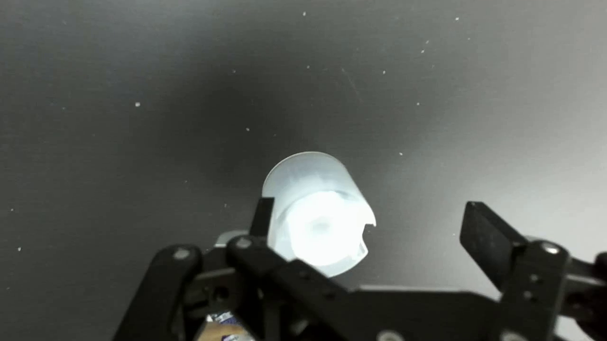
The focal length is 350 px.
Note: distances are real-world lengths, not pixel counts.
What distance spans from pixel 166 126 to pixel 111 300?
0.138 metres

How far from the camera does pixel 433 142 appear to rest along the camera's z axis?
23.3 centimetres

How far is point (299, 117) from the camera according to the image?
0.680 ft

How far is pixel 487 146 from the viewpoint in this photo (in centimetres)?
24.2

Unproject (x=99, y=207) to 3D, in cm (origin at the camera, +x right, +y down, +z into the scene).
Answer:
(-12.4, 2.1, 21.0)

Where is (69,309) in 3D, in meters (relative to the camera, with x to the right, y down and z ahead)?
(-0.162, 0.094, 0.239)

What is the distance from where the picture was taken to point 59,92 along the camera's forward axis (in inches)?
6.97

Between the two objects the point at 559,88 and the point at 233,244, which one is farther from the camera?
the point at 559,88

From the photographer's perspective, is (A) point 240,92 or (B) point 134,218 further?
(B) point 134,218

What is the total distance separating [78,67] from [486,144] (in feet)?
0.823

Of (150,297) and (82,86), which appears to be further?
(82,86)

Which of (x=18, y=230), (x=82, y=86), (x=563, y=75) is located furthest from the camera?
(x=563, y=75)

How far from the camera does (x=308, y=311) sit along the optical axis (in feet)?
0.262

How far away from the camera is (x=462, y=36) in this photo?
203 millimetres

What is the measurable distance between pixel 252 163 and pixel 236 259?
114 mm

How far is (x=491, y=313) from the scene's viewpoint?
85 mm

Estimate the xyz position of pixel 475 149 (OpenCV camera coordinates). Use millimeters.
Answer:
(118, -16, 242)

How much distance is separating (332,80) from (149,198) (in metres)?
0.131

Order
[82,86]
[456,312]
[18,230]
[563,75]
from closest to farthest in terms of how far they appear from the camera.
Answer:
[456,312] → [82,86] → [18,230] → [563,75]

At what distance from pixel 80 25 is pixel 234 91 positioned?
0.252 feet

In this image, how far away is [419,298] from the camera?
0.092m

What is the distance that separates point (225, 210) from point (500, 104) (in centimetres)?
19.3

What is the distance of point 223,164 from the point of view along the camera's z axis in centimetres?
21.2
